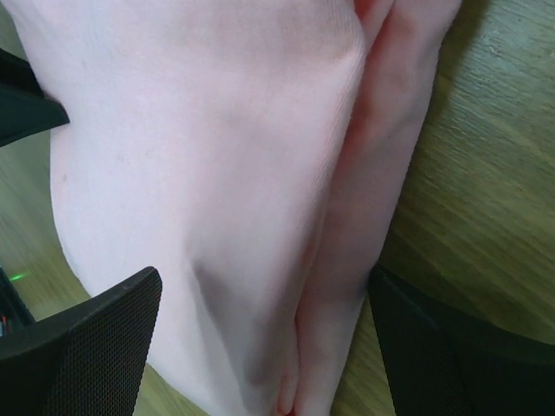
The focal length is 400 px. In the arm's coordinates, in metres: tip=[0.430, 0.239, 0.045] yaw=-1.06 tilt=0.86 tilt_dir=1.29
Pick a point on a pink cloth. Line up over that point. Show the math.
Pink cloth: pixel (248, 110)
Going straight down, the gripper lands at: (262, 273)
Offset right in the picture ≈ 0.004 m
Offset up in the picture ≈ 0.060 m
Picture right, in the arm's axes = (cos(yaw), sin(yaw)) = (cos(-1.06), sin(-1.06)) = (0.489, -0.872)
Picture up, in the arm's axes = (-sin(yaw), cos(yaw)) = (0.872, 0.489)
Move = offset right × picture right + offset up × picture up = 0.004 × (0.489, -0.872) + 0.060 × (0.872, 0.489) = (0.054, 0.026) m
New position = tip + move = (0.430, 0.239) + (0.054, 0.026) = (0.484, 0.265) m
Length of the move = √(0.054² + 0.026²) = 0.060 m
Already lined up (within 0.02 m)? 0.060 ≥ 0.02, so no
